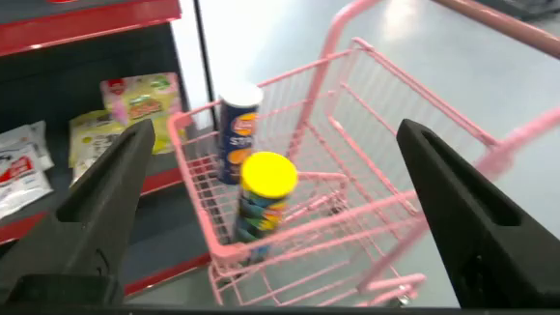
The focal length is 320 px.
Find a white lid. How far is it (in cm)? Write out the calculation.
Pixel: (241, 96)
Endpoints: (220, 95), (263, 95)
Span in the image = 263 - 220 = 43 px
True span ≈ 6.8 cm
Depth = focal length × true span / span in the image = 320 × 6.8 / 43 = 50.6 cm
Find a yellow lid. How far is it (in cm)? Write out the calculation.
Pixel: (268, 174)
Endpoints: (241, 175), (296, 175)
Span in the image = 296 - 241 = 55 px
True span ≈ 6.7 cm
Depth = focal length × true span / span in the image = 320 × 6.7 / 55 = 39.0 cm
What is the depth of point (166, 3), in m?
0.508
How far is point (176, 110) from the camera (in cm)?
75.7
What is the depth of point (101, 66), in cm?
83.8
